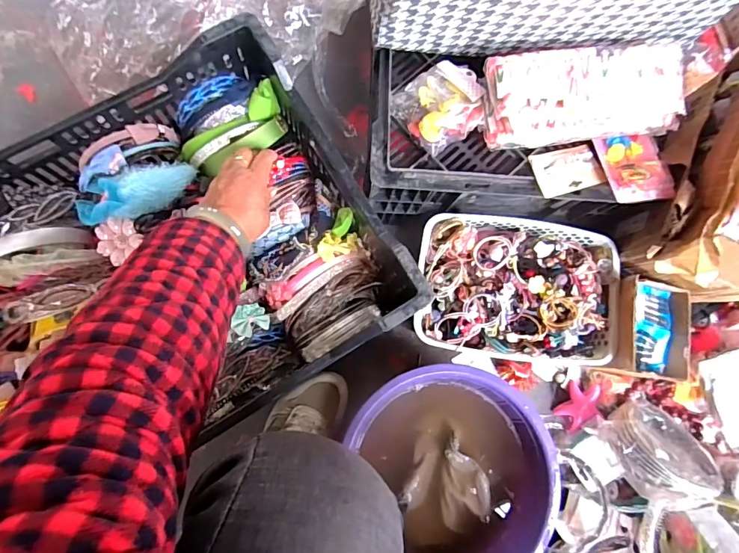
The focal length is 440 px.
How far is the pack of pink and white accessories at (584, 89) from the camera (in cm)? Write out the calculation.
Opposite edges: (484, 103), (683, 89)
Actual size ≈ 23.8 cm
Size in pixels = sqrt((683 - 484)^2 + (103 - 89)^2) = 199 px
Depth = focal length * actual size / size in pixels = 440 * 23.8 / 199 = 52.6 cm
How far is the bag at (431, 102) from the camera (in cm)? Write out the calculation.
Opposite edges: (397, 122), (475, 73)
Actual size ≈ 11.4 cm
Size in pixels = sqrt((475 - 397)^2 + (122 - 73)^2) = 92 px
Depth = focal length * actual size / size in pixels = 440 * 11.4 / 92 = 54.5 cm
